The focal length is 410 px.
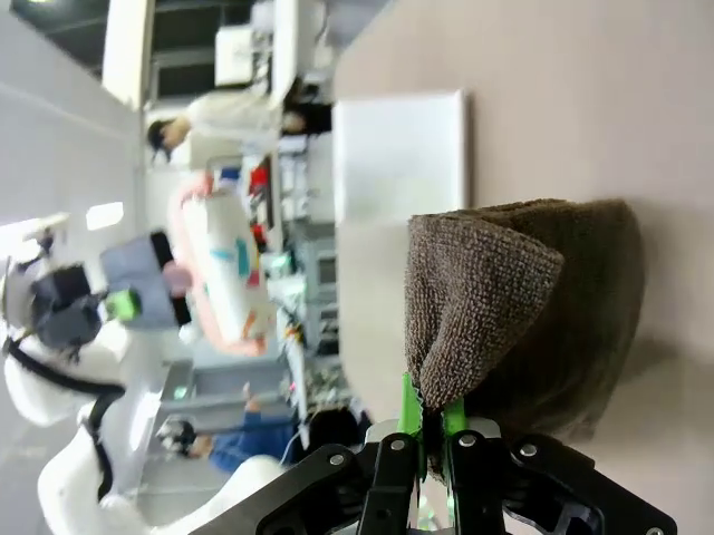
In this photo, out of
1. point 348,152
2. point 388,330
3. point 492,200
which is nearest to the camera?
point 492,200

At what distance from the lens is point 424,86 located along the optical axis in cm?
36.4

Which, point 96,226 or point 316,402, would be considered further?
point 96,226

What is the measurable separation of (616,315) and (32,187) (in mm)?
3103

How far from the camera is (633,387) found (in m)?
0.17

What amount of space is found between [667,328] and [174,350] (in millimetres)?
5568

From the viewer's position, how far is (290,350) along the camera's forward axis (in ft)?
7.88

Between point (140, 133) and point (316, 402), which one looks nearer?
point (316, 402)

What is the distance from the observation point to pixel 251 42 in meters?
3.87

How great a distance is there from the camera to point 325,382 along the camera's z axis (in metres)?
2.34

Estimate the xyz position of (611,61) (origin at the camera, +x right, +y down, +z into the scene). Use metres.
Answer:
(0.134, -0.112, 0.157)

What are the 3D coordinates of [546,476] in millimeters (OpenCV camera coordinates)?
(45, 45, 79)

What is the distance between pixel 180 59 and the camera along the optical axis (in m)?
4.50

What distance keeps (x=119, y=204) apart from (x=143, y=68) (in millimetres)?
1920

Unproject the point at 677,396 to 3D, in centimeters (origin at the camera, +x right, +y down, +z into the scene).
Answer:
(15.2, 5.4, 14.0)

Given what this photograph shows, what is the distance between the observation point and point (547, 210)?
0.466ft

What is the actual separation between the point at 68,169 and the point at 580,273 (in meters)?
3.64

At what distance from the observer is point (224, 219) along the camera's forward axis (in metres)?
0.25

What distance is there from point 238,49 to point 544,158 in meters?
4.59

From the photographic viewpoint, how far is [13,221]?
1901mm

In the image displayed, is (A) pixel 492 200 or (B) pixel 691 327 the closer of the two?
(B) pixel 691 327

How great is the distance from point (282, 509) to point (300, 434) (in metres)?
2.42

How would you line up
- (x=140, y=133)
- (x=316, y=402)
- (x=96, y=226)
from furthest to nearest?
(x=140, y=133), (x=96, y=226), (x=316, y=402)
